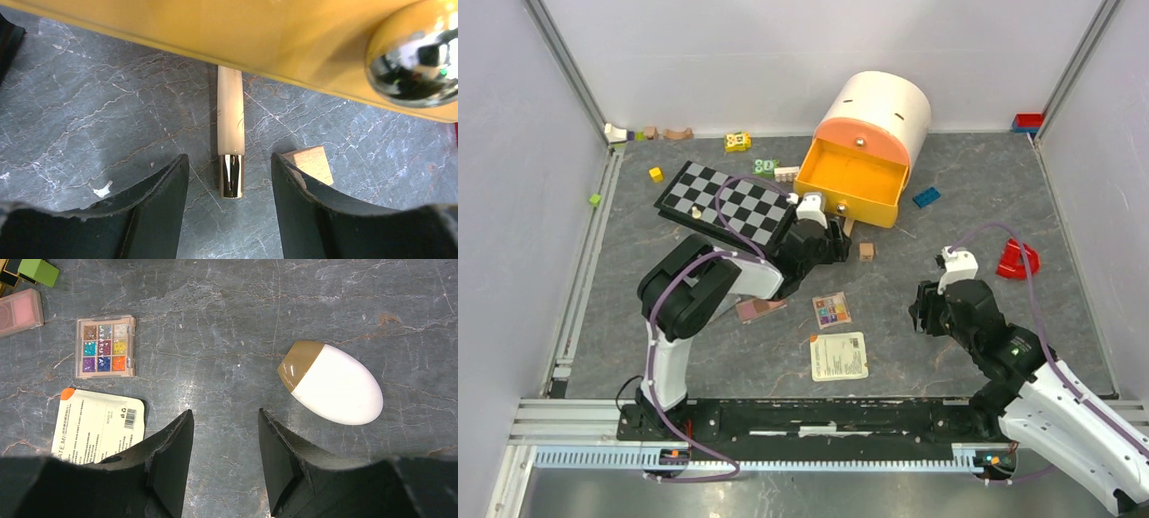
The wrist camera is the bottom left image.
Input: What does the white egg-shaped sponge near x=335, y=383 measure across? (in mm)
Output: around 61 millimetres
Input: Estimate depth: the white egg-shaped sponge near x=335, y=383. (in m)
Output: around 0.209 metres
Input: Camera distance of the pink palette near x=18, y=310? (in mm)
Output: around 290 millimetres
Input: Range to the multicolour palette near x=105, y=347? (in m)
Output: around 0.270 metres
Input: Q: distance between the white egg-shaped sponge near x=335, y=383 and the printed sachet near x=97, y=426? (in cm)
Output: around 26.0 centimetres
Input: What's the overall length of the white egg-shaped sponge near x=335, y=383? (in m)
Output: around 0.099 metres
